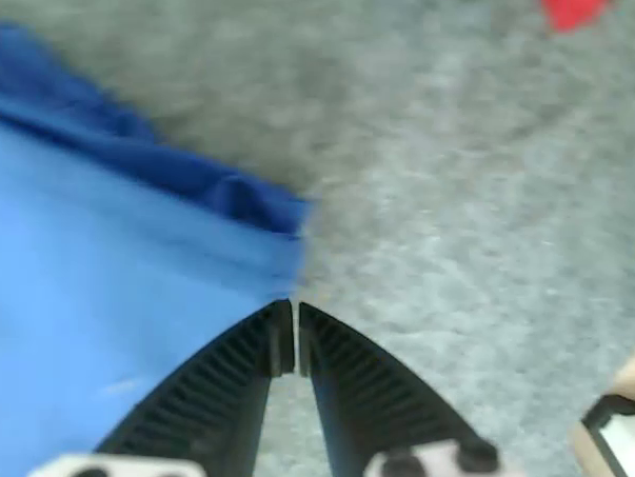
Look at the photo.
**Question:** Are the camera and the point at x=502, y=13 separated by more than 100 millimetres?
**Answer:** Yes

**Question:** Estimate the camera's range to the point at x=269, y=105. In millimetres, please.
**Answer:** 143 millimetres

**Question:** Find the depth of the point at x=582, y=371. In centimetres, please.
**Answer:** 17.9 centimetres

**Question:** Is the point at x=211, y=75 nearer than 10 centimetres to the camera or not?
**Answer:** No

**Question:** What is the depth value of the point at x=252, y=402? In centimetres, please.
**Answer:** 10.1 centimetres

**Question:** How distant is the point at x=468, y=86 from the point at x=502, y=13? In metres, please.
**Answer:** 0.021 metres

